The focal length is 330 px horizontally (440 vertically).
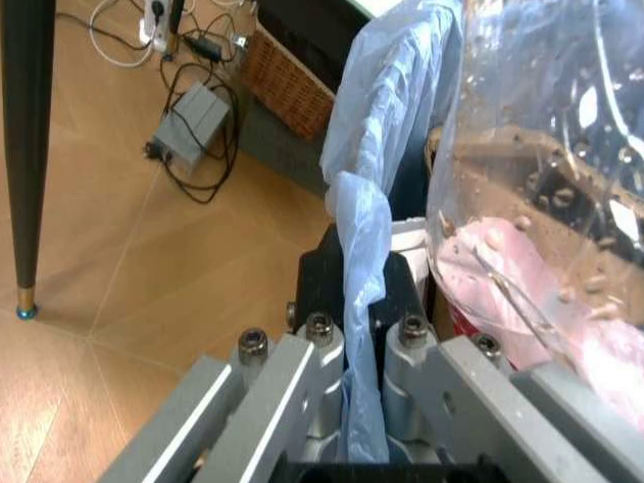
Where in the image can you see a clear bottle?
(537, 202)

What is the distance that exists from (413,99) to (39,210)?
64.7cm

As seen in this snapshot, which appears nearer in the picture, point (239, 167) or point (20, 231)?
point (20, 231)

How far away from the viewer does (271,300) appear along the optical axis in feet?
3.278

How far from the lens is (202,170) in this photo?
41.73 inches

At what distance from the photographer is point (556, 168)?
0.427ft

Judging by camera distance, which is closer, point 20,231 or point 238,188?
point 20,231

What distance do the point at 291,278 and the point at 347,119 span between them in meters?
0.938

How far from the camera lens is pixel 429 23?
0.137 meters

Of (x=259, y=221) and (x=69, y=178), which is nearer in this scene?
(x=69, y=178)

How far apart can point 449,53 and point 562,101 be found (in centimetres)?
4.7

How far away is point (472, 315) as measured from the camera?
5.02 inches

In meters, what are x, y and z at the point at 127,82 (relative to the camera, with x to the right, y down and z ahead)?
(-0.628, -0.384, 1.054)

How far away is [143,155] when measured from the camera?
98.2cm

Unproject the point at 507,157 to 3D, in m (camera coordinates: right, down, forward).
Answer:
(0.077, -0.026, 0.137)

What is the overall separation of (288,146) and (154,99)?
0.452 meters

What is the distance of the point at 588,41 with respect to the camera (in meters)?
0.129

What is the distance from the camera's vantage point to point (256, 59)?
102.5cm
